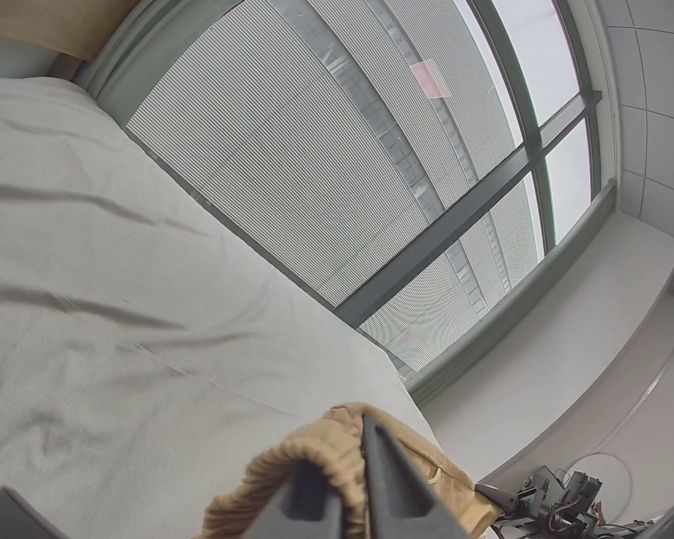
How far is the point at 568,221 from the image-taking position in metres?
1.69

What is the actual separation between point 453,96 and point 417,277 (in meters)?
1.00

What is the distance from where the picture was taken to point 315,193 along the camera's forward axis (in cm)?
112.9

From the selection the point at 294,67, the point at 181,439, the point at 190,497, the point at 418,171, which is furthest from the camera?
the point at 418,171

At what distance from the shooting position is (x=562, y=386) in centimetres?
128.3

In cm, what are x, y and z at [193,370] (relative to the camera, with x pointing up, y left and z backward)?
(-14.3, 21.1, -32.3)

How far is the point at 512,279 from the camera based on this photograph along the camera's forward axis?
5.601ft

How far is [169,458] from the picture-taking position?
199 mm

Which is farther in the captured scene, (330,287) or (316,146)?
(330,287)

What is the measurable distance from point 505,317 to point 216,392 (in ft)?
6.48

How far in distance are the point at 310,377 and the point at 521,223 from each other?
5.759ft

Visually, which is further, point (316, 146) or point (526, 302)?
point (526, 302)

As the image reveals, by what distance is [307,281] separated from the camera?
51.67 inches

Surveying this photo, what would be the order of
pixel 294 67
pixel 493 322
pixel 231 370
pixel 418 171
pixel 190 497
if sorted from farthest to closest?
pixel 493 322 → pixel 418 171 → pixel 294 67 → pixel 231 370 → pixel 190 497

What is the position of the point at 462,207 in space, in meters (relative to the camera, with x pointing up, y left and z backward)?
(0.367, -0.714, -1.344)

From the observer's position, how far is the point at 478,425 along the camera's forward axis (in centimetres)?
151.7

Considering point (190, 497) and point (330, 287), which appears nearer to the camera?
point (190, 497)

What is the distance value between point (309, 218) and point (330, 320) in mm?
480

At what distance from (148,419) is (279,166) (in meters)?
1.01

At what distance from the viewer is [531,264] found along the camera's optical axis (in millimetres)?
1725

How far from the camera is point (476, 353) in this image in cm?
172.7

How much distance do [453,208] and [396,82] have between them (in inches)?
29.49

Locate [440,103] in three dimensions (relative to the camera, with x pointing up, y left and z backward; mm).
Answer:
(840, -503, -1086)
